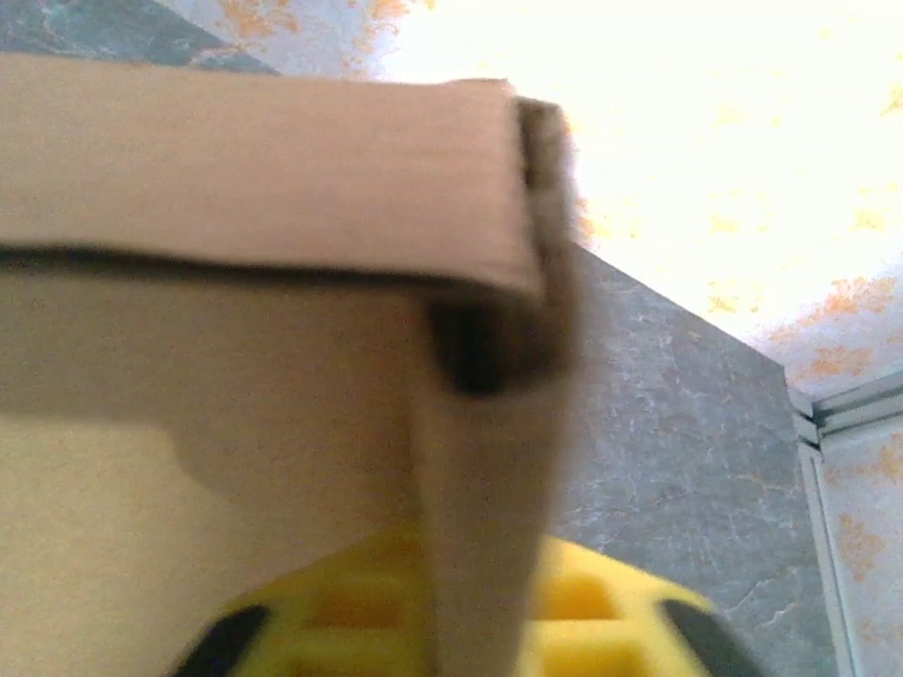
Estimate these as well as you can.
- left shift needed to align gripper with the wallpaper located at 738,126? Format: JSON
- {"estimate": false}
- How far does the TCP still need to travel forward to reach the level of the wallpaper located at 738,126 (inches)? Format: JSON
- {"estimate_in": 12.0}
